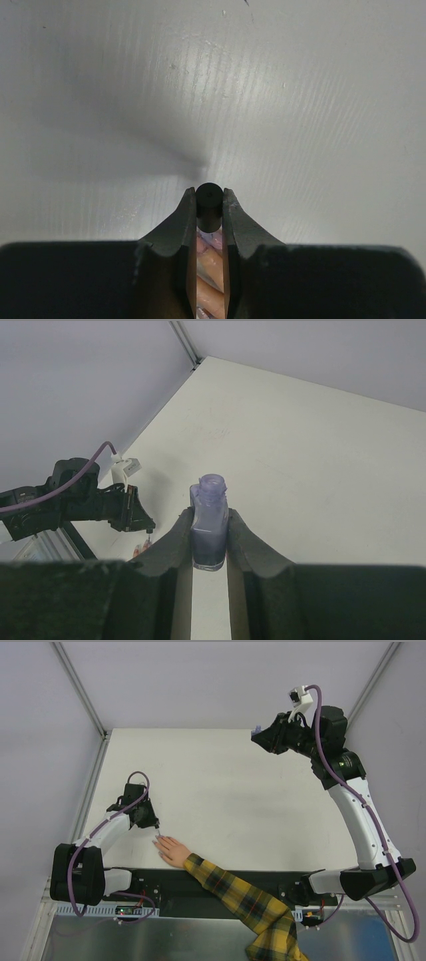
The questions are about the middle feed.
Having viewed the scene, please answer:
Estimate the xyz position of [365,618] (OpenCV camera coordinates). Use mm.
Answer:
(18, 16, 31)

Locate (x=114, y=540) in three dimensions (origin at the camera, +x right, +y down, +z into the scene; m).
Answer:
(-0.264, 0.150, 0.691)

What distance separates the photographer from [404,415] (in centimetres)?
53.6

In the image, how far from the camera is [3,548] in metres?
0.777

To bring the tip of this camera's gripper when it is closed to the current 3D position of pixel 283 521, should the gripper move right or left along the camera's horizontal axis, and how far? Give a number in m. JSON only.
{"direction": "right", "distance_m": 0.147}

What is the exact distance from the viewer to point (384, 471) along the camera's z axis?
506mm

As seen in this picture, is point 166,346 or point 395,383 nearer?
point 395,383

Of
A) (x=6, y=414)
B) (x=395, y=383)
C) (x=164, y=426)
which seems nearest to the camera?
(x=395, y=383)

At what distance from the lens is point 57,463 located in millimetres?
455

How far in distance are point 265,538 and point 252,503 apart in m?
0.085

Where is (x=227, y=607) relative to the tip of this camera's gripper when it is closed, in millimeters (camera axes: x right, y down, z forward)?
(28, 226, 359)

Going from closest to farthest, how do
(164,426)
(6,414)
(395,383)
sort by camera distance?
(395,383) < (6,414) < (164,426)

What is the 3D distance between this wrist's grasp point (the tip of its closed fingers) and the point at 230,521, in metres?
0.031

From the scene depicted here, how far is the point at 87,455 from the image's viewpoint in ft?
2.744

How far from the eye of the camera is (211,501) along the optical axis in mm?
126

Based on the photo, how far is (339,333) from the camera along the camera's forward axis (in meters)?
0.499

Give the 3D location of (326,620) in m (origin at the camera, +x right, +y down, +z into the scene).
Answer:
(0.013, 0.016, 0.030)

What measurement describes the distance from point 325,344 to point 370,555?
1.411 ft

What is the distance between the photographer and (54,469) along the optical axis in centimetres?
46.0

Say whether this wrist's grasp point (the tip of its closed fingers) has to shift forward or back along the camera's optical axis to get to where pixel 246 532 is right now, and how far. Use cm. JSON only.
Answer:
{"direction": "back", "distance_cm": 4.5}

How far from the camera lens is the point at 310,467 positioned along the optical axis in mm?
569

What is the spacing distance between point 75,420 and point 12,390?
0.164 m

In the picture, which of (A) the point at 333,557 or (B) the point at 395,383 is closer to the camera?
(A) the point at 333,557

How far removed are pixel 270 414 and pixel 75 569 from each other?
0.688m

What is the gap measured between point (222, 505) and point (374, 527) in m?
0.454

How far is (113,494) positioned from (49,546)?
41.0 centimetres
